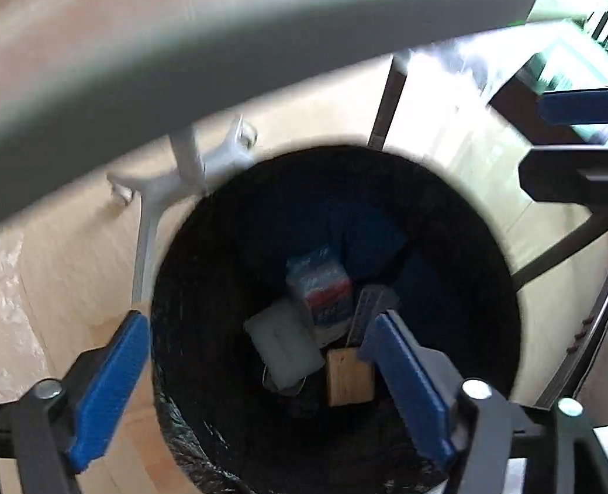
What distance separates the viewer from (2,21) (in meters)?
0.11

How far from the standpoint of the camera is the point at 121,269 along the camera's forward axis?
0.81 meters

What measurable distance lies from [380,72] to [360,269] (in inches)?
46.07

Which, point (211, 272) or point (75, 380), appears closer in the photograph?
point (75, 380)

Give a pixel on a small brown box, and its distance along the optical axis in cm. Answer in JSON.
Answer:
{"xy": [347, 376], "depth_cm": 32.2}

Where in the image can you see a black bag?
(310, 490)

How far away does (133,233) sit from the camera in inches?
33.82

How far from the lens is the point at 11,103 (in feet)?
0.21

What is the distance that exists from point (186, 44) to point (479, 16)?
0.14 m

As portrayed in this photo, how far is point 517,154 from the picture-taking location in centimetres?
115.4

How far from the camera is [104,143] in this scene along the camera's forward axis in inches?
3.61

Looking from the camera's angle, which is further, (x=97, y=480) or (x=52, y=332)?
(x=52, y=332)

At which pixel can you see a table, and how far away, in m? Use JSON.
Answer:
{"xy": [123, 82], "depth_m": 0.079}

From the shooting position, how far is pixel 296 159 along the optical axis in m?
0.23

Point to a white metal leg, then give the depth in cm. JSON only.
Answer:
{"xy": [184, 157], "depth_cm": 66.2}

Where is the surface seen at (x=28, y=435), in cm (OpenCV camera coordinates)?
(-5.1, 3.8, 4.7)

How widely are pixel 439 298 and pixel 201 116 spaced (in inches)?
9.05

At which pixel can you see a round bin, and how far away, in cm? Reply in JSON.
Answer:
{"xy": [332, 332], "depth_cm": 33.5}

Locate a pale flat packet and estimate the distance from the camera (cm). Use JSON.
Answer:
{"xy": [283, 345], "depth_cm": 32.7}

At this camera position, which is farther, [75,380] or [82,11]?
[82,11]

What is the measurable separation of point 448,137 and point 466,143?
0.07 meters

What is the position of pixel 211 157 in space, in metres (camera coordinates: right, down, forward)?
(-0.202, -0.198, 0.759)

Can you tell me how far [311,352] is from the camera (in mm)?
332
